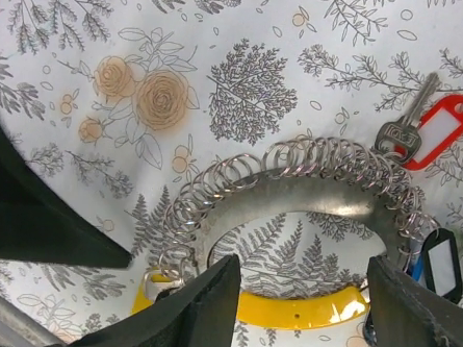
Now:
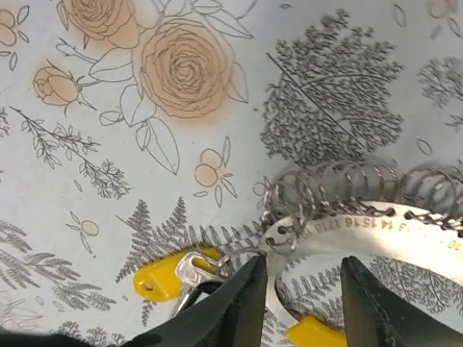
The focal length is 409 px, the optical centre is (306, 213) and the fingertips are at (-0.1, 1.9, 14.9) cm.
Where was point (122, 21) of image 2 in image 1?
[126, 81]
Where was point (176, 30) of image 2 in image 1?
[155, 78]
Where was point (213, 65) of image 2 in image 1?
[177, 91]
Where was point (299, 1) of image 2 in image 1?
[219, 41]
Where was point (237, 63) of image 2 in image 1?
[190, 86]
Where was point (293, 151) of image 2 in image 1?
[232, 132]
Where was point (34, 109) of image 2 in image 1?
[78, 148]
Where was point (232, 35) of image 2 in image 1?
[185, 71]
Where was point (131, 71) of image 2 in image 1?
[131, 109]
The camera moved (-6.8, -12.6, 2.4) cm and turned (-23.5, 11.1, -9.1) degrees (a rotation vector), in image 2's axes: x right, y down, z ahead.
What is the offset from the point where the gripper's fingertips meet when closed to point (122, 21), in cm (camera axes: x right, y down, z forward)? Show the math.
Same point in image 1: (126, 81)
Lens distortion: small
Corrected for the turn = (126, 81) rotated by (23.5, -11.1, 9.1) degrees = (-6, -239)
Parallax in y = -239 - 21 = -260 px
Pixels from centre = -239 - 213 = -452 px
Depth = (focal length · move down - pixels from centre · move ahead) / parallax = (409 · (-12.6) - (-452) · 2.4) / (-260) = (-5153.4 - (-1084.8)) / (-260) = -4068.6 / (-260) = 15.6 cm
Right of the camera ≈ -7.2 cm
Down from the camera ≈ -7.5 cm
From the fingertips = (right, down, depth) - fingertips = (-7.2, -7.5, 15.6) - (-0.1, 1.9, 14.9) = (-7.1, -9.4, 0.7) cm
Between the fingers? no
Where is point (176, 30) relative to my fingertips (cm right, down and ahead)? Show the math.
Same point in image 1: (155, 78)
Lens distortion: small
Corrected for the turn = (155, 78) rotated by (23.5, -11.1, 9.1) degrees = (41, -230)
Parallax in y = -230 - 30 = -260 px
Pixels from centre = -230 - 213 = -443 px
Depth = (focal length · move down - pixels from centre · move ahead) / parallax = (409 · (-12.6) - (-443) · 2.4) / (-260) = (-5153.4 - (-1063.2)) / (-260) = -4090.2 / (-260) = 15.7 cm
Right of the camera = (x - centre x) · depth / focal length = (176 - 306) · 15.7 / 409 = -5.0 cm
Down from the camera = (y - centre y) · depth / focal length = (30 - 213) · 15.7 / 409 = -7.0 cm
From the fingertips = (right, down, depth) - fingertips = (-5.0, -7.0, 15.7) - (-0.1, 1.9, 14.9) = (-4.9, -8.9, 0.8) cm
Between the fingers? no
